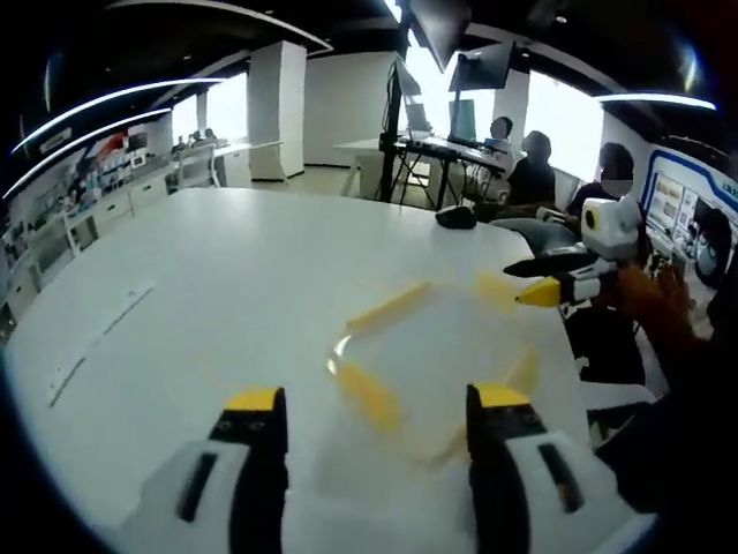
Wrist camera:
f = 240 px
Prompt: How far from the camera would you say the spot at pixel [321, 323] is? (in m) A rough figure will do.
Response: 0.25 meters

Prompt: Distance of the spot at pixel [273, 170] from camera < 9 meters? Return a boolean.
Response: True

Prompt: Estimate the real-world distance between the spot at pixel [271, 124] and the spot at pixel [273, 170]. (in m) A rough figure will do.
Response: 0.90 meters

